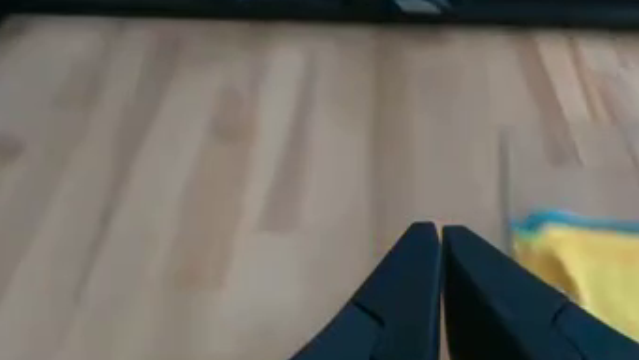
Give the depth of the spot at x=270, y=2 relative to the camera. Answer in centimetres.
62.8 centimetres

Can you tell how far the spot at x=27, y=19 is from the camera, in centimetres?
64.4 centimetres

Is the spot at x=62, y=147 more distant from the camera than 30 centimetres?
yes

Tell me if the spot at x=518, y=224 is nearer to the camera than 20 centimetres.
no

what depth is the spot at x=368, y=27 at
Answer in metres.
0.620 metres

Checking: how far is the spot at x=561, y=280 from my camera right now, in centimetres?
30.6 centimetres

